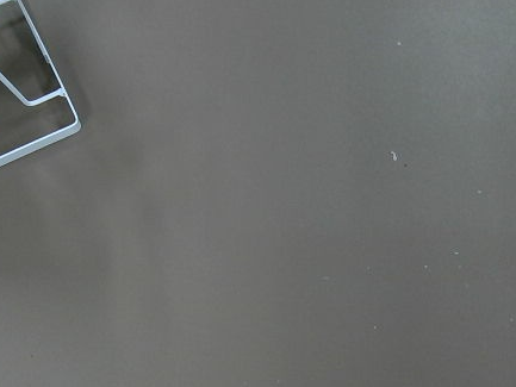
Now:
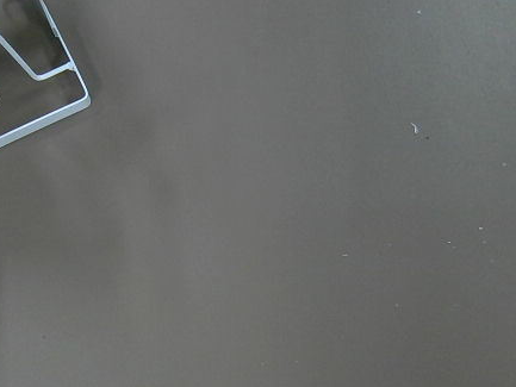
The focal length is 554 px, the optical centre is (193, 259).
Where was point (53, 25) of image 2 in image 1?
[44, 52]
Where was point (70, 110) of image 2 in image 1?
[61, 134]
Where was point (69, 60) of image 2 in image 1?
[60, 86]
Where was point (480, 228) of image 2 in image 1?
[456, 252]
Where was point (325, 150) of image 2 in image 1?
[308, 176]
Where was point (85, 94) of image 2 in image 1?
[75, 119]
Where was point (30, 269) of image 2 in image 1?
[19, 289]
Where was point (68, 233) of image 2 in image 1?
[57, 255]
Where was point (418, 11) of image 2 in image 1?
[398, 42]
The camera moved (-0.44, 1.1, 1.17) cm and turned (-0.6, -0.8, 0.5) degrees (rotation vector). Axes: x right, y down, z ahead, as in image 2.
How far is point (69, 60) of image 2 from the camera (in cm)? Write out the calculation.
Same point in image 1: (60, 86)
Lens distortion: small
With the camera's turn undone = (60, 86) rotated by (0.6, 0.8, -0.5) degrees = (66, 81)
Disparity in y = 81 − 60 = 21 px
Pixels from centre = 81 − 259 = -178 px
Depth = (focal length × move down − pixels from centre × move ahead) ÷ disparity = (554 × 1.1 − (-178) × 1.17) ÷ 21 = (609.4 − (-208.26)) ÷ 21 = 817.66 ÷ 21 = 38.9 cm
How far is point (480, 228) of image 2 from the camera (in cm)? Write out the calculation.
Same point in image 1: (456, 252)
Lens distortion: small
With the camera's turn undone = (456, 252) rotated by (0.6, 0.8, -0.5) degrees = (466, 244)
Disparity in y = 244 − 228 = 16 px
Pixels from centre = 244 − 259 = -15 px
Depth = (focal length × move down − pixels from centre × move ahead) ÷ disparity = (554 × 1.1 − (-15) × 1.17) ÷ 16 = (609.4 − (-17.55)) ÷ 16 = 626.95 ÷ 16 = 39.2 cm
